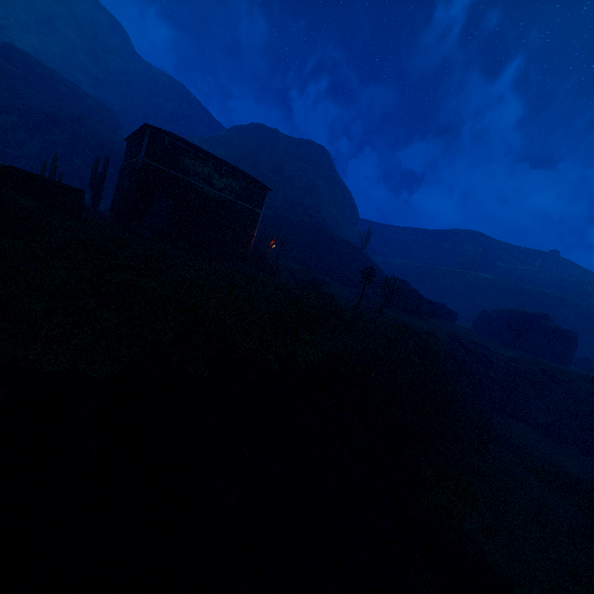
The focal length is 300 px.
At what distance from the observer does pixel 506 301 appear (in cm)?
5612

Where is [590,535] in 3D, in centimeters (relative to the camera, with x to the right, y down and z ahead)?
(1211, 985, 1224)

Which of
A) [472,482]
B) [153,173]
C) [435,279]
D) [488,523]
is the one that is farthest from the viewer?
[435,279]

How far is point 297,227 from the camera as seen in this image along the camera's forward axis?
1708 inches

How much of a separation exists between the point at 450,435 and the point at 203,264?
1638 cm

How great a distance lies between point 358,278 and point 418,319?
1329 cm

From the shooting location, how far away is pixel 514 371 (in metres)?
28.3

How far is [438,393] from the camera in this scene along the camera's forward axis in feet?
55.1

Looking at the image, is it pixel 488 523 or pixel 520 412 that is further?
pixel 520 412

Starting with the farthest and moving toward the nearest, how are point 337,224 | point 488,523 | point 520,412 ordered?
point 337,224 → point 520,412 → point 488,523

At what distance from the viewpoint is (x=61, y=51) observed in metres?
68.7

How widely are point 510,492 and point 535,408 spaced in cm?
1557

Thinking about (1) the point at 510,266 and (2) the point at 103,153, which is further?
(1) the point at 510,266

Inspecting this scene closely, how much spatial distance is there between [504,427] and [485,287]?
45.1m

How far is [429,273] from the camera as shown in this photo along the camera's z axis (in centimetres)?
7062

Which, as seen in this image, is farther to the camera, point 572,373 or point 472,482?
point 572,373

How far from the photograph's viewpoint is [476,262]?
235ft

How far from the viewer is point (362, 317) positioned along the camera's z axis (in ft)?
63.8

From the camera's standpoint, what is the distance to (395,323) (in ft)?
70.4

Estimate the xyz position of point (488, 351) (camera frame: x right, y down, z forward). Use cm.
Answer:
(1971, 558, 3055)

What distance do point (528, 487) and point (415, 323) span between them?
15.5 m

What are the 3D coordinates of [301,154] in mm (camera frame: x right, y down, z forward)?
(934, -31869, 66438)

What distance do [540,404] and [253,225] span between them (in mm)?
29128
